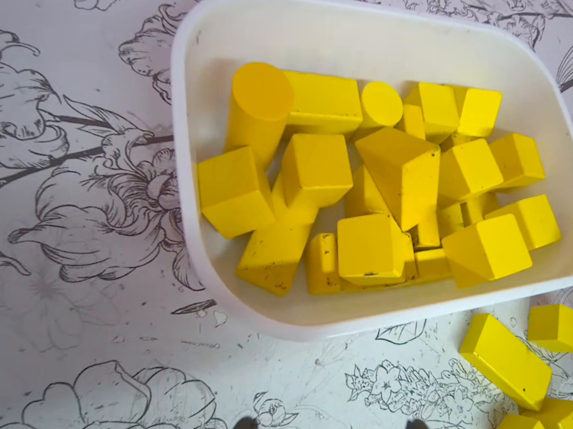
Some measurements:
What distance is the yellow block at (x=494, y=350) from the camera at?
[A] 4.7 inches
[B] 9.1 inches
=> [B] 9.1 inches
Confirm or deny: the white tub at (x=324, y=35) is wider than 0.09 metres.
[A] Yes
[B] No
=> [A] Yes
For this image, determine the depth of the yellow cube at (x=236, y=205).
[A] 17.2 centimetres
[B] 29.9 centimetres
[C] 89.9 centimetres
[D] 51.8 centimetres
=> [A] 17.2 centimetres
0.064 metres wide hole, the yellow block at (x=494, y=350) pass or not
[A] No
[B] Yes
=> [B] Yes
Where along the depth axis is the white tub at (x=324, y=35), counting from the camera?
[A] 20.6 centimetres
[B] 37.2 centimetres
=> [A] 20.6 centimetres
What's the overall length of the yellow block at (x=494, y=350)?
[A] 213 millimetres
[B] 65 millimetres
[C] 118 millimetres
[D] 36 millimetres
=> [B] 65 millimetres
